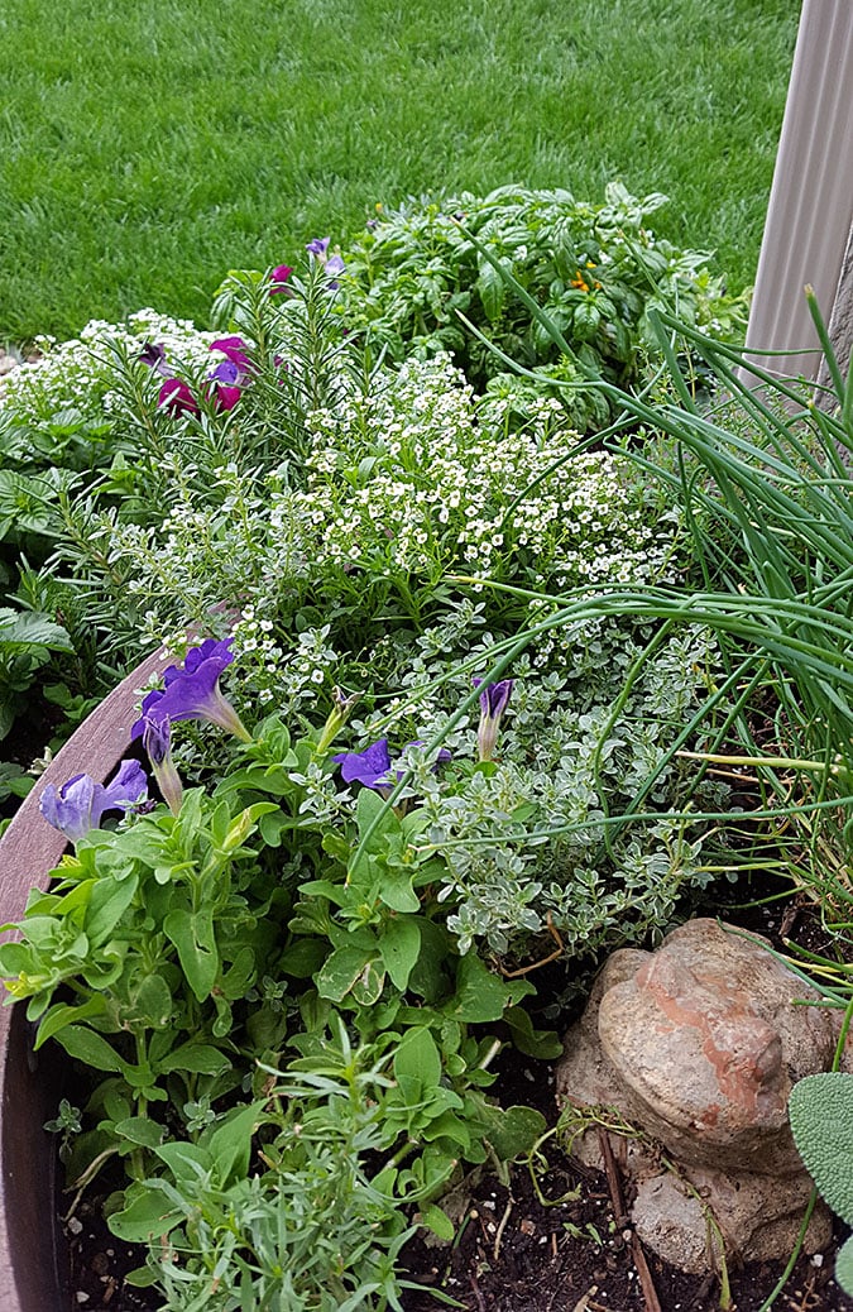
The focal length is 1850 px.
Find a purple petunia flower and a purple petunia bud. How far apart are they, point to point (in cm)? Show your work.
Purple petunia flower: pixel (195, 692), depth ≈ 90.0 cm
Purple petunia bud: pixel (490, 714), depth ≈ 88.0 cm
Offset in the image plane ≈ 14.4 cm
Depth offset = 90.0 − 88.0 = 2.0 cm
Distance = √(offset in the image plane² + depth offset²) = √(14.4² + 2.0²) = 14.5 cm
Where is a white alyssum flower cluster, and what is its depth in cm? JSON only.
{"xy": [468, 489], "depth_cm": 101.2}
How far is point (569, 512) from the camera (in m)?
1.024
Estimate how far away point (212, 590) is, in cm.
101.2
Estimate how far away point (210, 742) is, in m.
0.968
